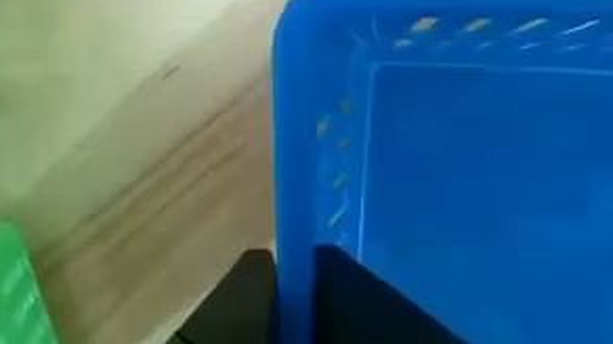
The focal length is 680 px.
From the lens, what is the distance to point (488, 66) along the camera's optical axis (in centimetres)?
13.4

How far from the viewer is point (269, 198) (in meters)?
0.147

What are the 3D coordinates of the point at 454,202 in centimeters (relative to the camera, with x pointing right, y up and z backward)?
(2.9, -0.6, -14.1)

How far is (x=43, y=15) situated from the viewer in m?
0.138

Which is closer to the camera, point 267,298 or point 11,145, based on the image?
point 267,298

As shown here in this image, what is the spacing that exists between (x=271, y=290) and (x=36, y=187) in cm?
8.3

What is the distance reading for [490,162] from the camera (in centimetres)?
13.9

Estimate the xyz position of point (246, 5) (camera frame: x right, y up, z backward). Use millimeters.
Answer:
(-12, 34, -138)

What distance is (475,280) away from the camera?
0.145 metres

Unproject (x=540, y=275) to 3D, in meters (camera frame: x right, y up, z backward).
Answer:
(0.047, -0.021, -0.145)

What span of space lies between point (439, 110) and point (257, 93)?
0.121 feet

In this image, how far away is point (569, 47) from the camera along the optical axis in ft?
0.418

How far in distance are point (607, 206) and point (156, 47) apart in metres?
0.096

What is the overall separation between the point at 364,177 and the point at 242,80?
0.032 metres

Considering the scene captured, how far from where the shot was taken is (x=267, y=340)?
0.244 feet

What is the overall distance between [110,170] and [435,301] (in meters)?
0.075

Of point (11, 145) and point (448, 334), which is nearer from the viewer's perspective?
point (448, 334)

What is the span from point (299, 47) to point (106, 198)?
0.257 feet

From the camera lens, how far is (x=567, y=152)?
0.138 m

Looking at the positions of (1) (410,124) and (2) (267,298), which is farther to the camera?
(1) (410,124)

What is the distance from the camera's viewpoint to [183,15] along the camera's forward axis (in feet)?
0.453
